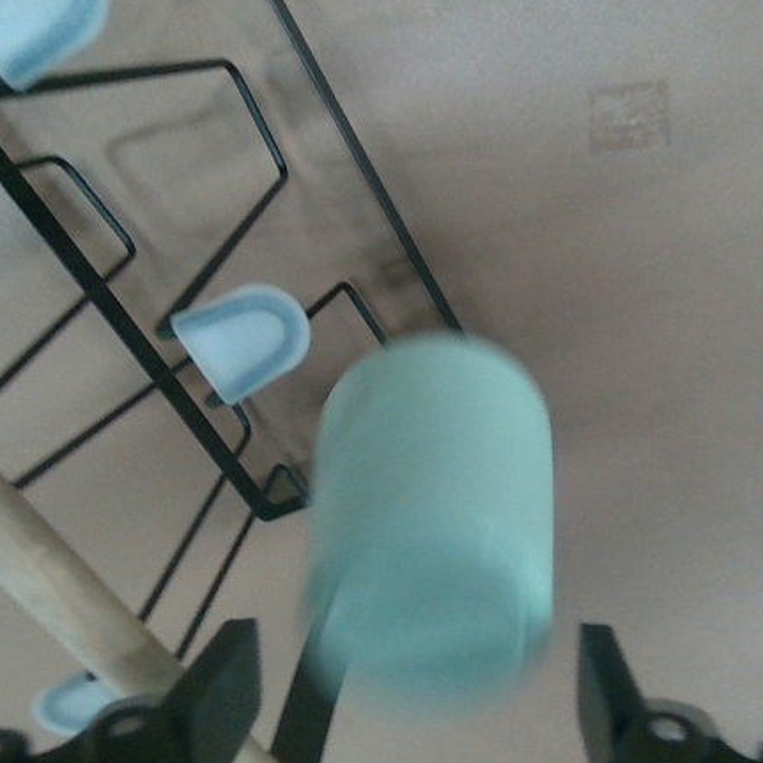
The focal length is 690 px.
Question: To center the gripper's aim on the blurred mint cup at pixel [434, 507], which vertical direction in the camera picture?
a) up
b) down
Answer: a) up

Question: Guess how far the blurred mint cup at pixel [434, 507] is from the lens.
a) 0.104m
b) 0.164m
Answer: b) 0.164m

